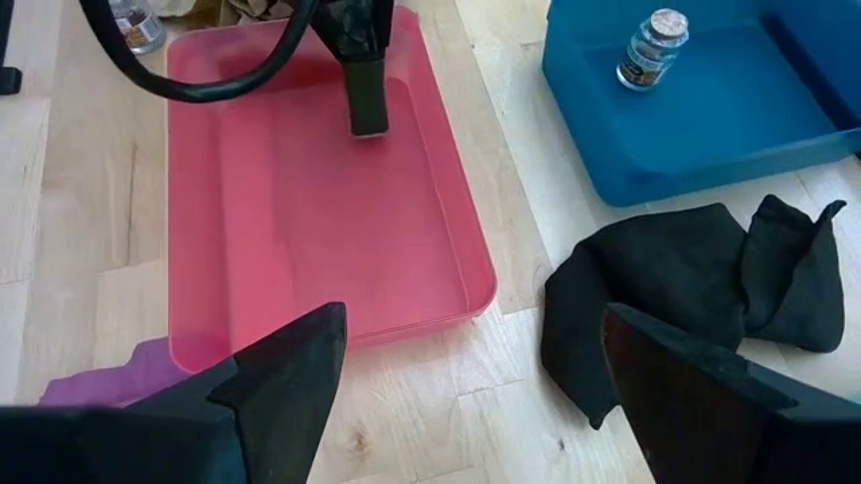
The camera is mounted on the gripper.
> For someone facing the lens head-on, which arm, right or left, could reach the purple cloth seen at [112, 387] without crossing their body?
right
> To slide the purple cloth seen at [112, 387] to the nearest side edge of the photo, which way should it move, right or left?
left
